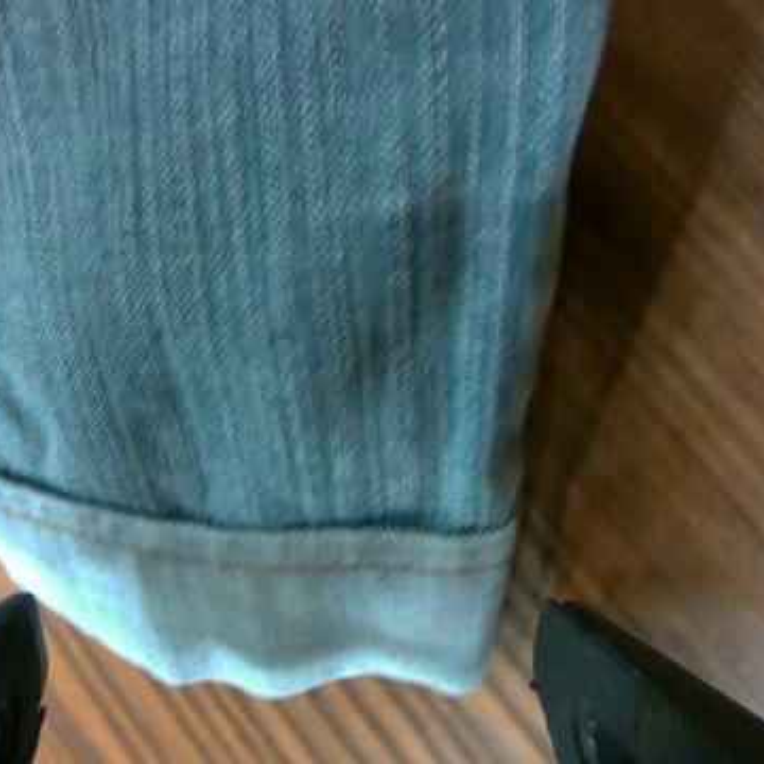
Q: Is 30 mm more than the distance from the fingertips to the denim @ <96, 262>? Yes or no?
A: no
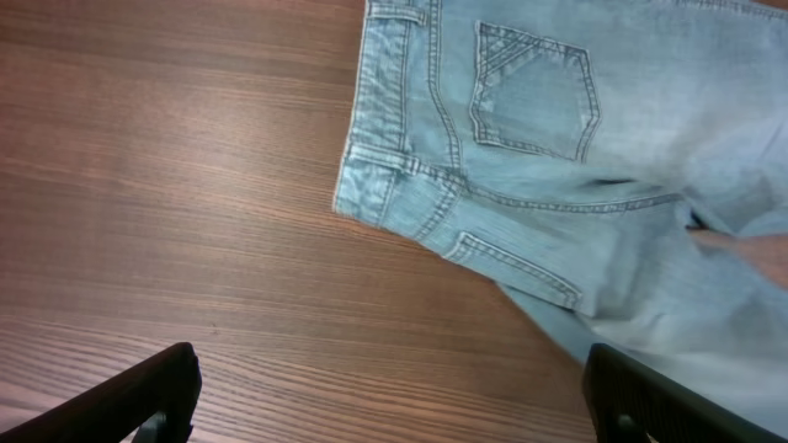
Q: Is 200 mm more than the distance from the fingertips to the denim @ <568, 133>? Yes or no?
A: no
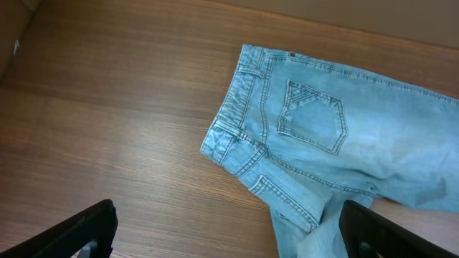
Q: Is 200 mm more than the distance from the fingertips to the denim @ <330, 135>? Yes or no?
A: no
